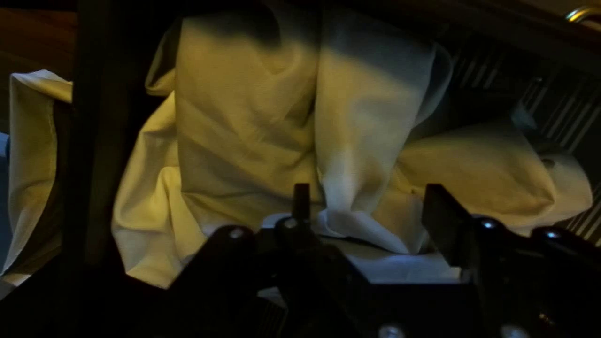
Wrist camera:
Seen from the camera, of point (498, 136) and point (3, 77) the further one is point (3, 77).
The picture puts point (147, 123) at a depth of 192 mm.
Relative to the camera, point (359, 34) sits at a depth of 162 mm.
Point (3, 77) lies at a distance from point (372, 106) of about 1333 mm.
The distance from the camera to point (365, 122) comes out to 163 mm.
The segment joining point (224, 52) and point (365, 122) has a length of 77 mm.
Along the camera's viewing axis, point (372, 106) is 163 mm out.
